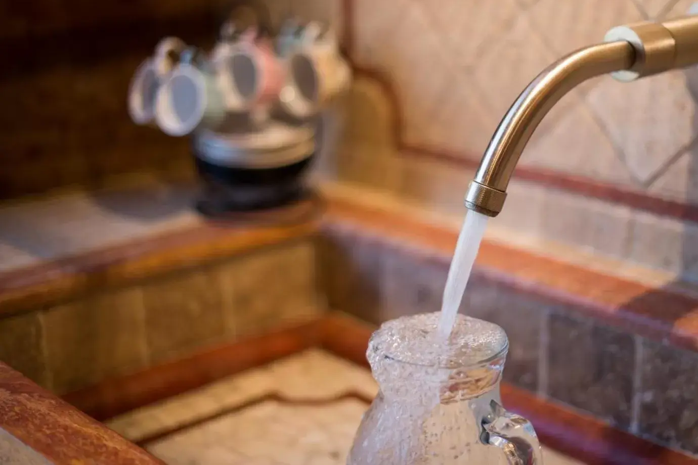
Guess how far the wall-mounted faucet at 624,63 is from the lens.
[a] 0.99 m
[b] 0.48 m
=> a
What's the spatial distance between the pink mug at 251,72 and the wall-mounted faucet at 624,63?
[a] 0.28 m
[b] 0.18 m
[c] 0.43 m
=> c
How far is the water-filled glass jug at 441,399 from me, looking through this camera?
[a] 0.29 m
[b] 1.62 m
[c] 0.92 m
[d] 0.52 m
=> c
